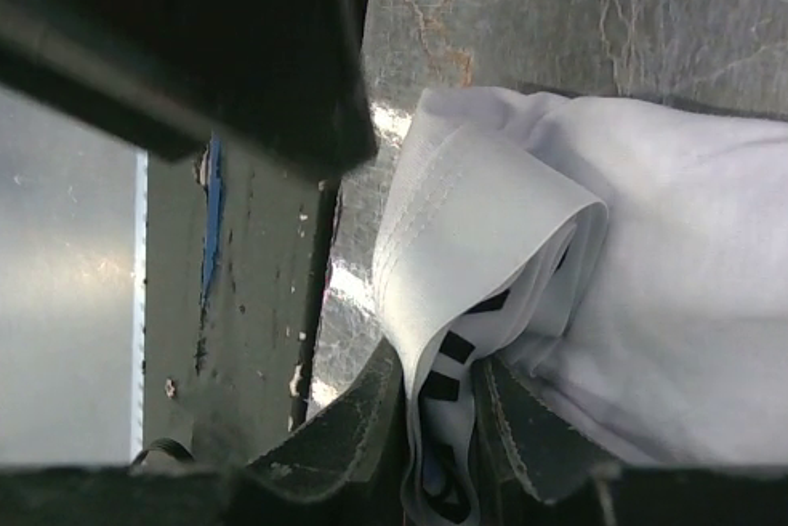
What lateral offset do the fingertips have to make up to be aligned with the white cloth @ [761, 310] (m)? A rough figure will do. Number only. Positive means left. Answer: -0.05
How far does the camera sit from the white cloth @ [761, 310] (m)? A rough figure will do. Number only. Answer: 0.10
